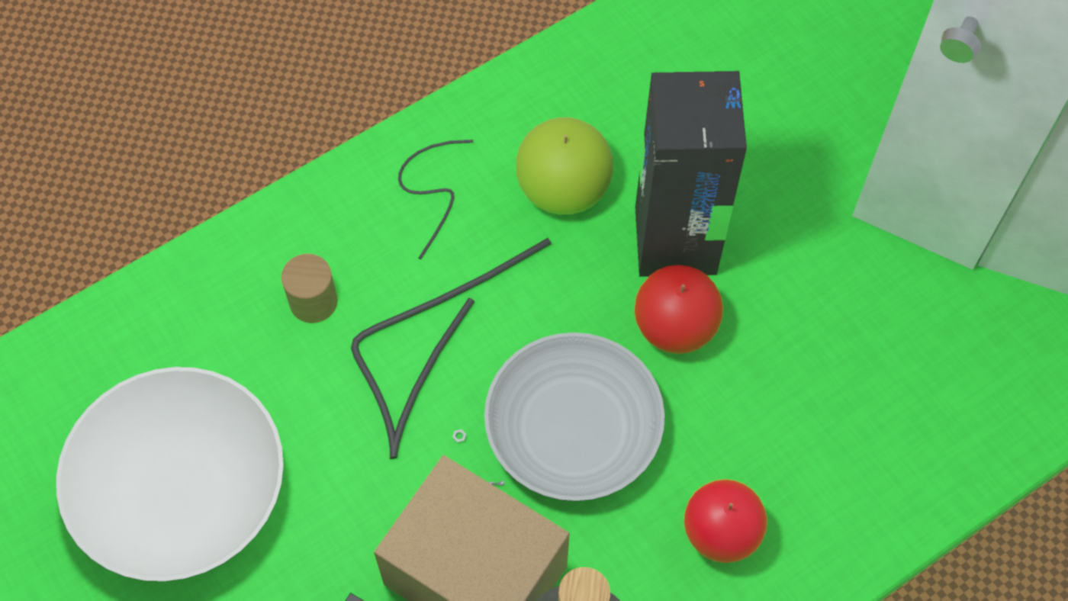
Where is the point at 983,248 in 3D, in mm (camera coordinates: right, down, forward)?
(374, -43, 1320)

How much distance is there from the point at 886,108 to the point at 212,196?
123.2 centimetres

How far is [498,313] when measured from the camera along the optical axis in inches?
52.75

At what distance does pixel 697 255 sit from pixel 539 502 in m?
0.245

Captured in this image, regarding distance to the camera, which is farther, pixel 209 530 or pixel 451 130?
pixel 451 130

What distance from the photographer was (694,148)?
1.166 m

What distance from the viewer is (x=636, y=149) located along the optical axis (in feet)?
4.626

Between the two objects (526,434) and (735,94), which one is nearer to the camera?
(735,94)

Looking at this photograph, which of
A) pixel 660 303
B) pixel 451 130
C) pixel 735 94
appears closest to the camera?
pixel 735 94

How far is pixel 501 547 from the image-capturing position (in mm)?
1159

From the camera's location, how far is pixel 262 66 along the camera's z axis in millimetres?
2469

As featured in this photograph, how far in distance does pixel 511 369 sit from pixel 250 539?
0.250 metres

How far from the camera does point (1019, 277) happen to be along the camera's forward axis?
1.353 metres

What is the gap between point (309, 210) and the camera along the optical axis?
4.535 feet

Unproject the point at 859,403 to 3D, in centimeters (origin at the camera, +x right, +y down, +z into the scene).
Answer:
(26.8, 8.4, 130.5)

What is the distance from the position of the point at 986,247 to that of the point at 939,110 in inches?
7.34

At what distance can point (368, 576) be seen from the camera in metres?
1.241
